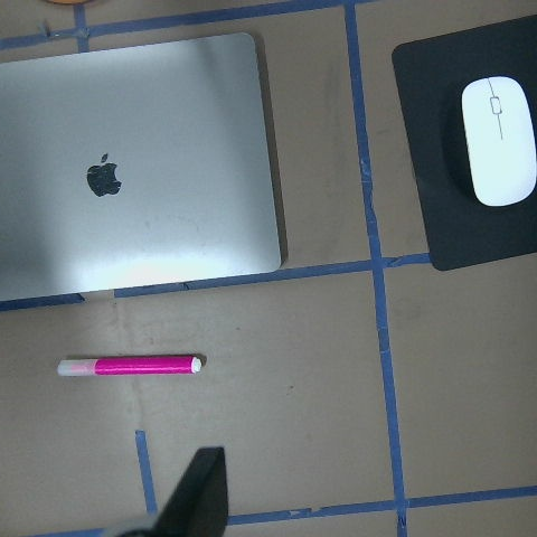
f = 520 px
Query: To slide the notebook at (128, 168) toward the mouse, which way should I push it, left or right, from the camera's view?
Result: Right.
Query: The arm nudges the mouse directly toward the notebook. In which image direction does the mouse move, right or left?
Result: Left.
